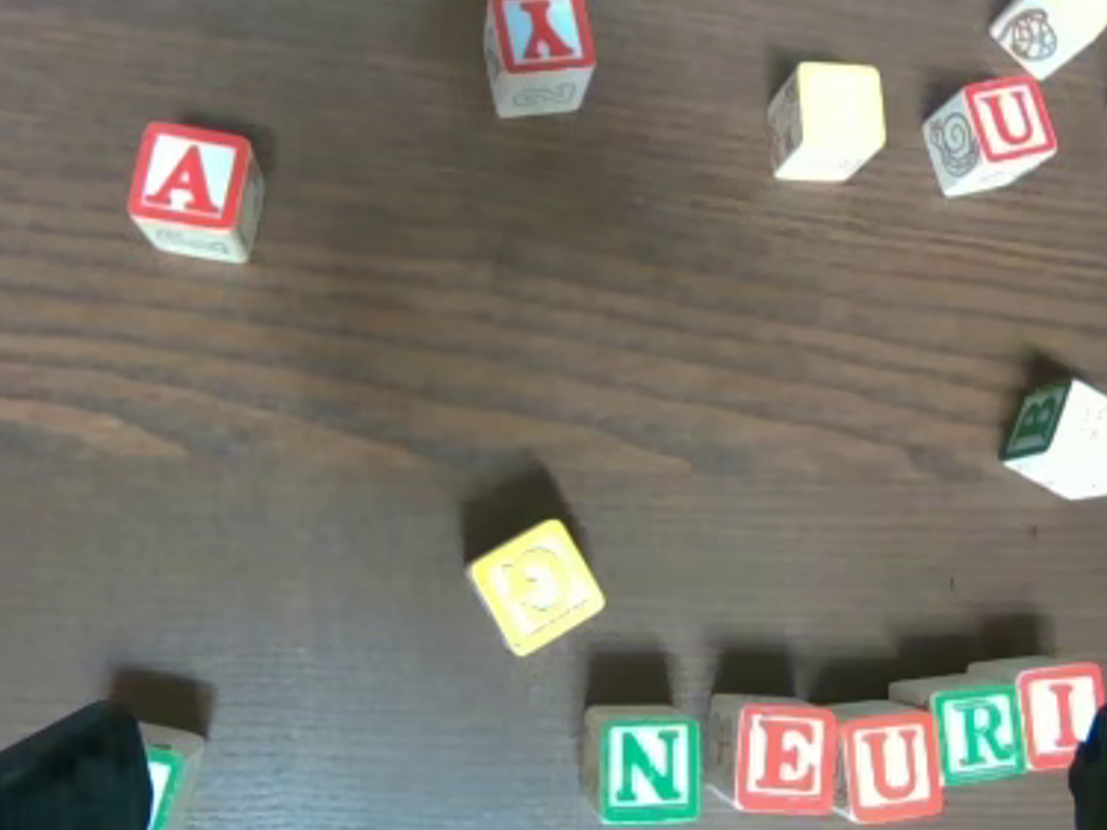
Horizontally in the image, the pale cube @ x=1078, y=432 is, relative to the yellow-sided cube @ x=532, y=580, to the right.
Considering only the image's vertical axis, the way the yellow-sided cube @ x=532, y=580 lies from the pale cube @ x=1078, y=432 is down.
